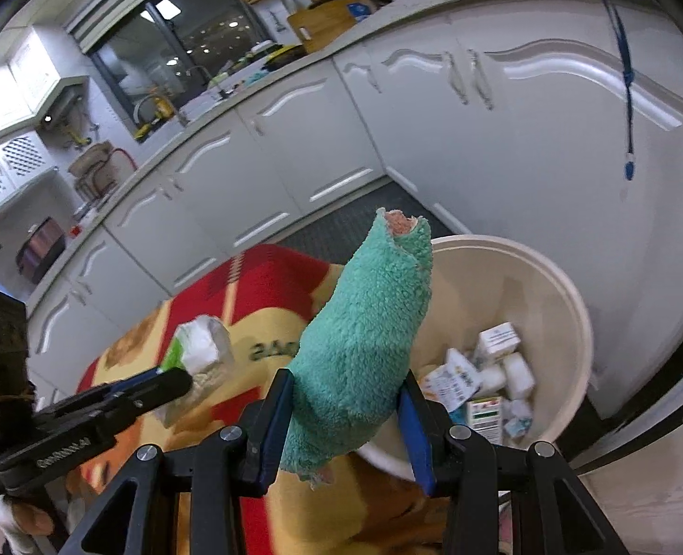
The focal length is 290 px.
viewer distance to the surface at (499, 244):
291 mm
nearer of the wrapper at pixel (200, 350) and the fuzzy teal cloth at pixel (370, 328):
the fuzzy teal cloth
camera range to the bin at pixel (566, 299):
217 mm
the wrapper at pixel (200, 350) / the bin at pixel (566, 299) distance:
309 mm
the surface at (516, 468) distance from lens:
57 mm
camera-to-surface at (315, 236) distance:
1364 mm
the surface at (558, 287) depth (from camera):
229 mm
Euclidean distance the surface at (528, 289) to the fuzzy teal cloth at pixel (370, 328):
273 mm
